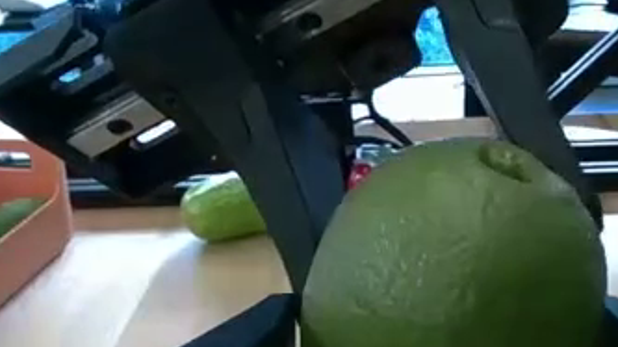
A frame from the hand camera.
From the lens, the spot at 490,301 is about 8 centimetres away.
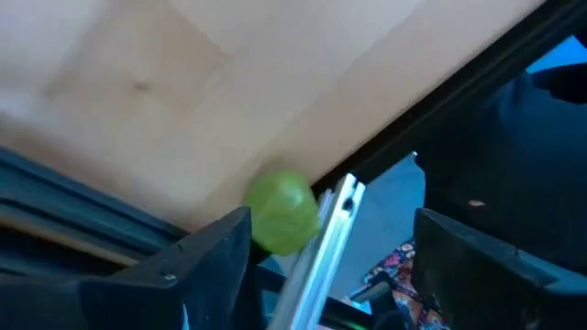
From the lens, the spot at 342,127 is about 21 centimetres away.
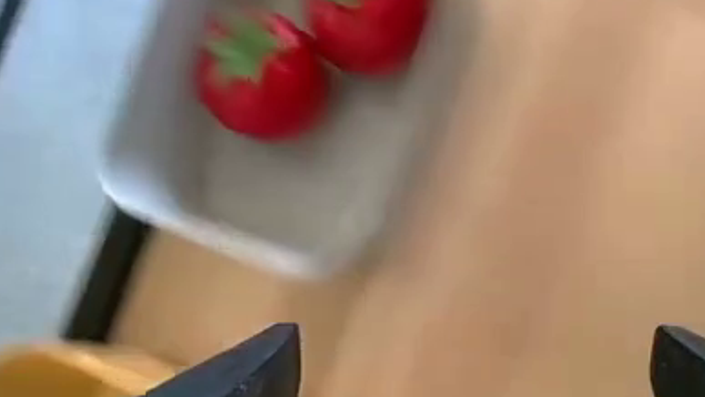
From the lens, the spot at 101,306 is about 41 centimetres away.
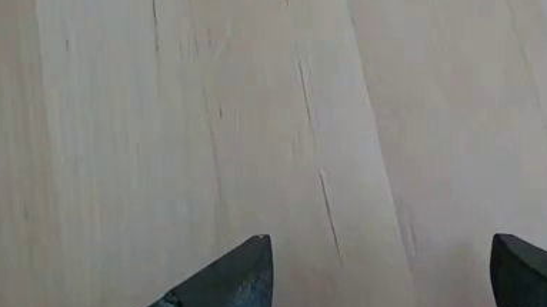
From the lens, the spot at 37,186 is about 13 centimetres away.
